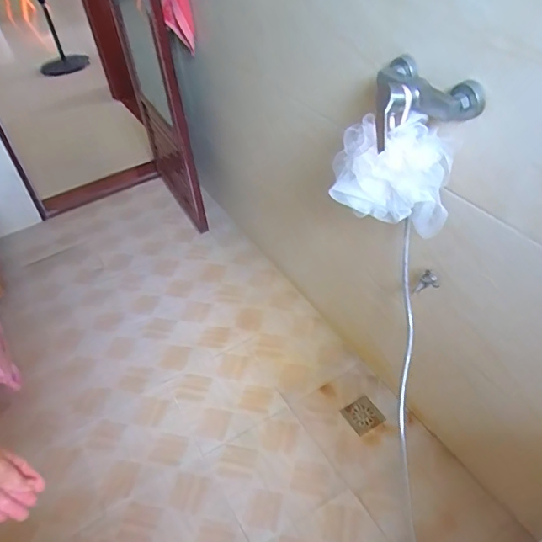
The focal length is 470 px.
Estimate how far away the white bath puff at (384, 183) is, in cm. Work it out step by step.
Edge pixels: (332, 167), (451, 167)
Physical size ≈ 21.9 cm
Size in pixels = 451 - 332 = 119 px
Distance = focal length · physical size / size in pixels = 470 · 21.9 / 119 = 86.5 cm
